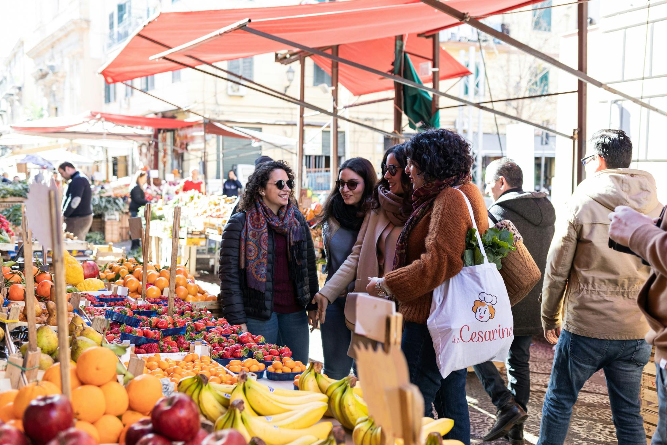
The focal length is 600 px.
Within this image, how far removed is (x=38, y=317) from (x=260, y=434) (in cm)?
165

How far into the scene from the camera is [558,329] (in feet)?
10.6

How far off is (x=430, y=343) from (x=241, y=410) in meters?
1.19

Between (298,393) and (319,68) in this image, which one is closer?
(298,393)

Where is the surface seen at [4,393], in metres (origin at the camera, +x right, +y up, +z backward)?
(-0.86, -0.45, -1.57)

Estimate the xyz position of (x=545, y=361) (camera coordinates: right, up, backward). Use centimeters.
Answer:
(190, -124, -541)

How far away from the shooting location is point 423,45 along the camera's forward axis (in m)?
8.32

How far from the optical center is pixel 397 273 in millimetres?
2581

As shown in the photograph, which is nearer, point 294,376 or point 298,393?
point 298,393

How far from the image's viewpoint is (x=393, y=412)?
45.3 inches

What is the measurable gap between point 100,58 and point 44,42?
295 inches

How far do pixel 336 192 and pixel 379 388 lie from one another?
2.61 meters

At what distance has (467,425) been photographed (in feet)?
8.84

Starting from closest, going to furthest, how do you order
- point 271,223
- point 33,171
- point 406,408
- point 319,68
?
point 406,408 < point 271,223 < point 33,171 < point 319,68

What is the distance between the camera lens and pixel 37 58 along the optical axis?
3839 centimetres

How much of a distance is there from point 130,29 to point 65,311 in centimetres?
2745

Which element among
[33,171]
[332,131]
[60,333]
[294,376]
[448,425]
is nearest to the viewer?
[60,333]

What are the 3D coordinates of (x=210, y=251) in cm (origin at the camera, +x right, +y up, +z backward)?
(-256, -61, -1262)

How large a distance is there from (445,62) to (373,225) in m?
6.11

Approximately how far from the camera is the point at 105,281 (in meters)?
4.72

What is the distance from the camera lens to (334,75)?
8.01 m

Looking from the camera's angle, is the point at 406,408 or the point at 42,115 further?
the point at 42,115

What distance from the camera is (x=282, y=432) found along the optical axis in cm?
172
